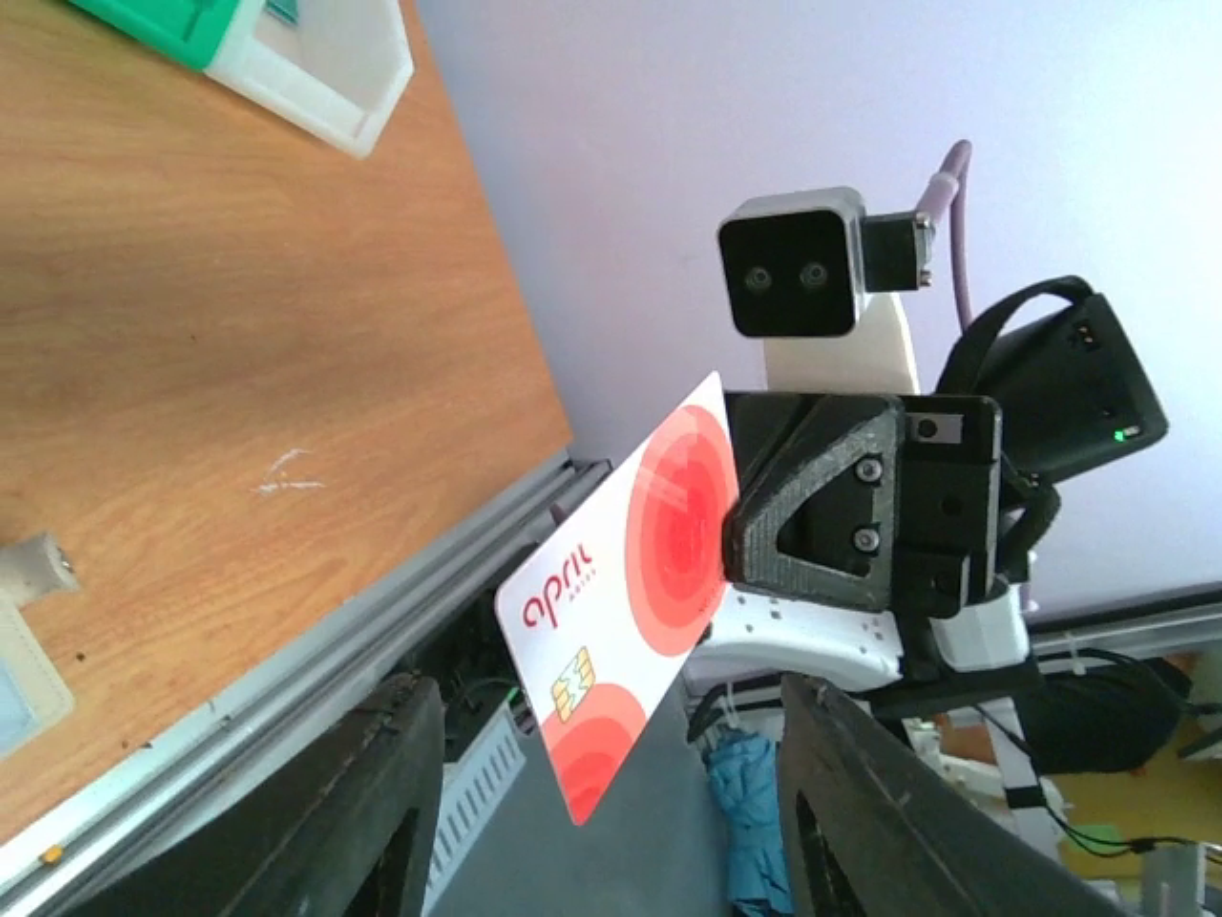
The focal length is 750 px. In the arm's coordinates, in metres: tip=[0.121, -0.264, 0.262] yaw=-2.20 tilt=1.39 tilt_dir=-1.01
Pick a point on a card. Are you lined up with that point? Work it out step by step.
Card: at (608, 606)
Going straight down, the gripper lands: left of the picture
Gap right in the picture: about 0.024 m
Gap up in the picture: about 0.031 m
Picture right, in the arm's axes = (cos(yaw), sin(yaw)) = (cos(-2.20), sin(-2.20)) = (-0.589, -0.808)
Picture up, in the arm's axes = (-sin(yaw), cos(yaw)) = (0.808, -0.589)
Move = gap right * picture right + gap up * picture up = 0.024 * (-0.589, -0.808) + 0.031 * (0.808, -0.589) = (0.011, -0.038) m
New position = tip + move = (0.121, -0.264) + (0.011, -0.038) = (0.132, -0.302) m
Length of the move = sqrt(0.011^2 + (-0.038)^2) = 0.040 m
Lined up (within 0.02 m)? 0.040 >= 0.02, so no
